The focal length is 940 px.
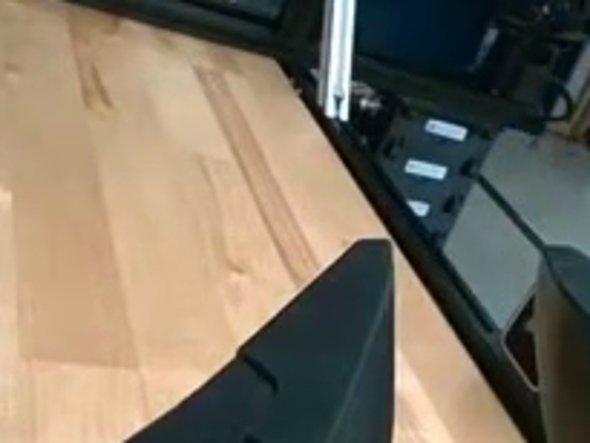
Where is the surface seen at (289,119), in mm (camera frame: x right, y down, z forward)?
(-3, -79, 716)

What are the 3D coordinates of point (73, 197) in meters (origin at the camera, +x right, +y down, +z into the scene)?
(-0.113, -0.014, 0.495)

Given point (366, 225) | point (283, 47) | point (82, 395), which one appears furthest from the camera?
point (283, 47)

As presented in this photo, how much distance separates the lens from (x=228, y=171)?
58.9cm

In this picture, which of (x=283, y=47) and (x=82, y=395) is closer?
(x=82, y=395)

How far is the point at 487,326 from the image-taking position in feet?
1.769

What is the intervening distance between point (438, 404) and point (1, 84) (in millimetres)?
323

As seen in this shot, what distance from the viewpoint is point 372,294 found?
3.52 inches

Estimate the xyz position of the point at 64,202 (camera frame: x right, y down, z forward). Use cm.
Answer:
(-11.5, -1.0, 48.5)

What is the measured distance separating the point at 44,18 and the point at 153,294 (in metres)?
0.343

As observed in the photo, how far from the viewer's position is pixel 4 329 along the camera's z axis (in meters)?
0.384

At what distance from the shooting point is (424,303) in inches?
21.19

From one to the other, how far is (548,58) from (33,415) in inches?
27.97

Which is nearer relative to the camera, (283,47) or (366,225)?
(366,225)

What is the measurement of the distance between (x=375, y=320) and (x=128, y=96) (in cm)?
57.2

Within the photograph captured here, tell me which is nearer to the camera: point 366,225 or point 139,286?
point 139,286

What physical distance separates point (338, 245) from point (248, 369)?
19.04 inches

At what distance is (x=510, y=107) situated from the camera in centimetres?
94.6

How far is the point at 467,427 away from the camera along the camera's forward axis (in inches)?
17.53

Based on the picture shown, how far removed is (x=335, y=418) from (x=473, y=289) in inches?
20.47

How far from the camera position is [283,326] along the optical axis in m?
0.084

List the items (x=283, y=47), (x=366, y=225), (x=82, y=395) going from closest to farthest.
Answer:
(x=82, y=395) < (x=366, y=225) < (x=283, y=47)

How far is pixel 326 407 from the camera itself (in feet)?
0.225
